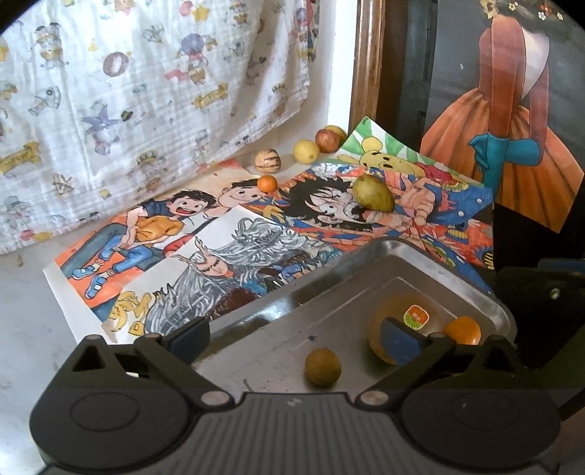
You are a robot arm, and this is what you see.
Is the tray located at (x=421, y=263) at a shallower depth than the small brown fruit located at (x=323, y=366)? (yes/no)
no
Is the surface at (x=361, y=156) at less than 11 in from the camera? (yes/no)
no
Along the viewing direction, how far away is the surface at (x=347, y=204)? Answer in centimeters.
43.6 cm.
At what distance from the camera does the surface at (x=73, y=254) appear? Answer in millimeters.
The camera is 287 mm from the surface at (x=73, y=254).
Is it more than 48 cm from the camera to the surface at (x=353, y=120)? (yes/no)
yes
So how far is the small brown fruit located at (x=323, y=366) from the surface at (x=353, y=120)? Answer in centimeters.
Straight line: 69.0 cm.
